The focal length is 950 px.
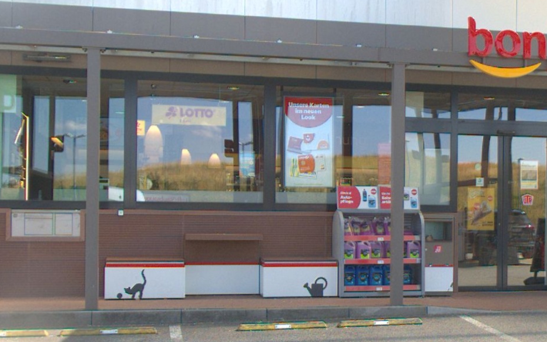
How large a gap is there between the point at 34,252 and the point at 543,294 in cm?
695

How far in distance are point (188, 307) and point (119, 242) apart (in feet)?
5.58

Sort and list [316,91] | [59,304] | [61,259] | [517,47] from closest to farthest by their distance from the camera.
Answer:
[59,304] < [61,259] < [517,47] < [316,91]

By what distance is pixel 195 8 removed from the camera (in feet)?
43.2

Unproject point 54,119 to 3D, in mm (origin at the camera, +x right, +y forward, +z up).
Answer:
(-3725, 16956, 834)

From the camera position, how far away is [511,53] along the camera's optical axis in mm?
11988

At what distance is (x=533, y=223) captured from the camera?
1542 cm

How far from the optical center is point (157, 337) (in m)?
10.3

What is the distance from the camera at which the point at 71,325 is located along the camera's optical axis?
11.0 meters

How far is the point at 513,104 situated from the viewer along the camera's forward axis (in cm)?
1694

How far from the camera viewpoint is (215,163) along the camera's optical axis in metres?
19.8

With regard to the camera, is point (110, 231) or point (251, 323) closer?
point (251, 323)

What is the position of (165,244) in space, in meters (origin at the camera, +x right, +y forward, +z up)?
(-1.43, 12.96, -0.94)

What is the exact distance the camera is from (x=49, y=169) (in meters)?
17.3

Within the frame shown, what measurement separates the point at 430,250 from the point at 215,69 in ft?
12.4

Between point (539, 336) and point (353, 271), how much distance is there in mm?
3372

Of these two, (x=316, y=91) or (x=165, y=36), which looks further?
(x=316, y=91)

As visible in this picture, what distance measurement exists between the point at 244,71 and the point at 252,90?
240 cm

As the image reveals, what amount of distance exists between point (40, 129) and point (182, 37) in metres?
4.99

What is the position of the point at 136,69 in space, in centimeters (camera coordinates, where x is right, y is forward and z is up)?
(-180, 1299, 128)

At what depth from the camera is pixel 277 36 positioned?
525 inches

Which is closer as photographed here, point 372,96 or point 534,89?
point 534,89

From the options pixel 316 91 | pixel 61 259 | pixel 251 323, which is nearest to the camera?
pixel 251 323
